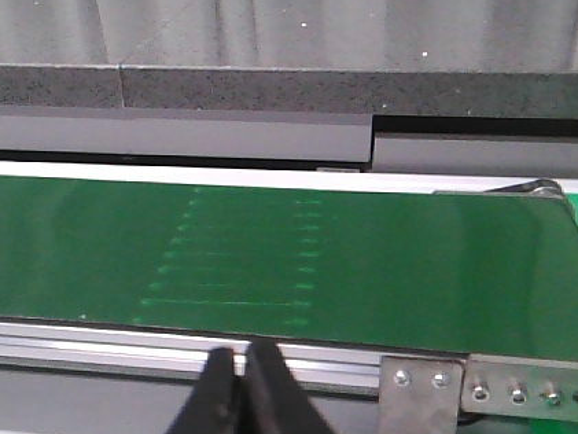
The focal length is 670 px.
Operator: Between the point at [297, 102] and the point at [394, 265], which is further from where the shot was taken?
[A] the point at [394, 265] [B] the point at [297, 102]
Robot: B
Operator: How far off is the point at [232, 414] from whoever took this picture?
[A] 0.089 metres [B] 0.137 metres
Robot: A
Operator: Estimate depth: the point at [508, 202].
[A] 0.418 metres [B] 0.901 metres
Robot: A
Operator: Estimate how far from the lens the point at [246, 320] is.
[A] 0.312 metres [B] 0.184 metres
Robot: A
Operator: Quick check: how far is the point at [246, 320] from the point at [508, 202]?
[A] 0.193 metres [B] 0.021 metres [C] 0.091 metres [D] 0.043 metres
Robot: A
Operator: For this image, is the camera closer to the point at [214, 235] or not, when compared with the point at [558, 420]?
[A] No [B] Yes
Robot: A
